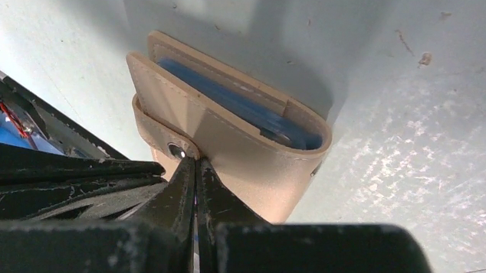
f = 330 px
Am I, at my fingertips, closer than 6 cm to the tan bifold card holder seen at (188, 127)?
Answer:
Yes.
